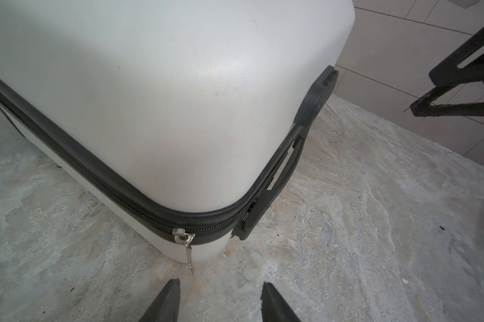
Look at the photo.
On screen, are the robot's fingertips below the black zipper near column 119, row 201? Yes.
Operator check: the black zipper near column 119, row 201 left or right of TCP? The answer is left.
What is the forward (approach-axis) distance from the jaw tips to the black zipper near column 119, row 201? 1.9 inches in the pointing direction.
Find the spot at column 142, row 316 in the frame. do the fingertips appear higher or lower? In the frame, the fingertips appear higher than the spot at column 142, row 316.
